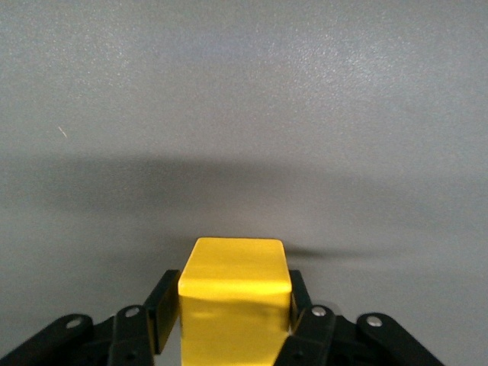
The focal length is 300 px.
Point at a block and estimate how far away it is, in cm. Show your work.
Location: (234, 293)
Edges: (179, 301), (291, 301)
Size in the image = 291 − 179 = 112 px
Physical size ≈ 4.9 cm
Depth = focal length × physical size ÷ size in the image = 300 × 4.9 ÷ 112 = 13.1 cm
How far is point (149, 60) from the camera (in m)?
0.154
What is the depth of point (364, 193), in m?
0.169
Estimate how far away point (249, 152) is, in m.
0.164
